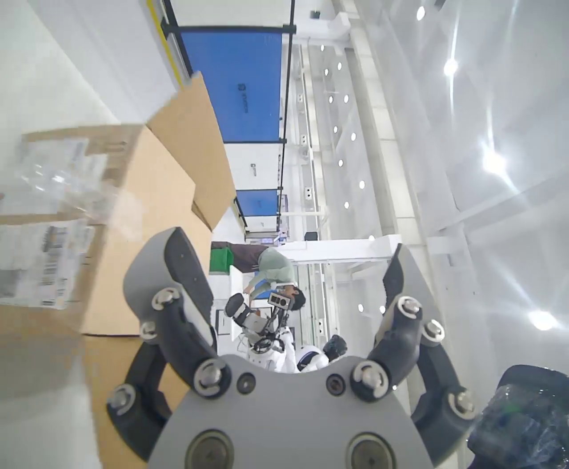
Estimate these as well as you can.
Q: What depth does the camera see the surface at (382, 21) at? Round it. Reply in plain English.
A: I'd say 18 feet.
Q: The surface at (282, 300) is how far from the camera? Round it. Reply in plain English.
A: Roughly 2 feet from the viewpoint.
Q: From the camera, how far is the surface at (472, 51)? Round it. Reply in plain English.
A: I'd say 12 feet.
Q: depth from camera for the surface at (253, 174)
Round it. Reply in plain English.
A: I'd say 13 feet.
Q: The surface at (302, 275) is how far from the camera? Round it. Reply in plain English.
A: Its depth is about 24 feet.
